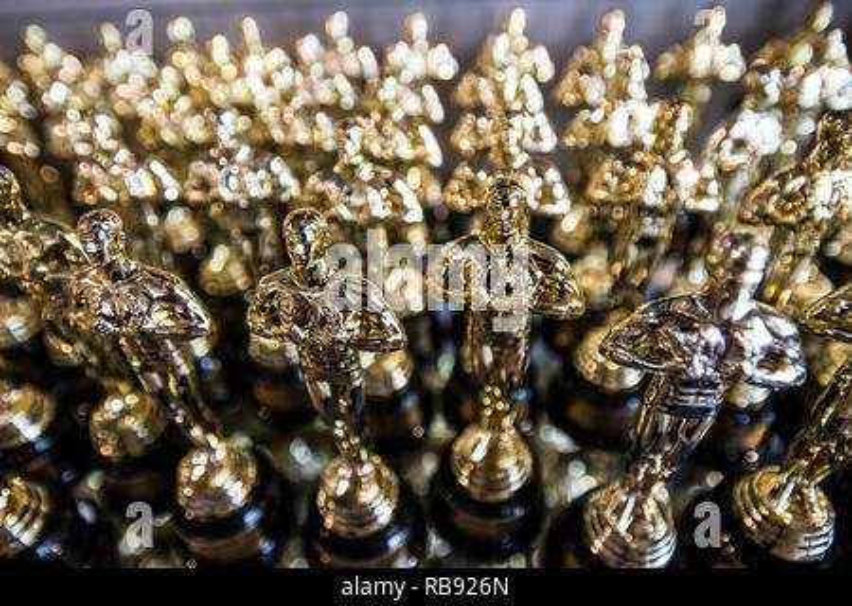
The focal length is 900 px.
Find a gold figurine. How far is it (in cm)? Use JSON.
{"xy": [497, 375], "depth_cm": 33.8}
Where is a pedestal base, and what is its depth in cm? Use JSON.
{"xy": [243, 527], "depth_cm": 35.3}
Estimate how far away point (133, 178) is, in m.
0.372
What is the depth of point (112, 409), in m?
0.378
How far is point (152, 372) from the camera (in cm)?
32.9
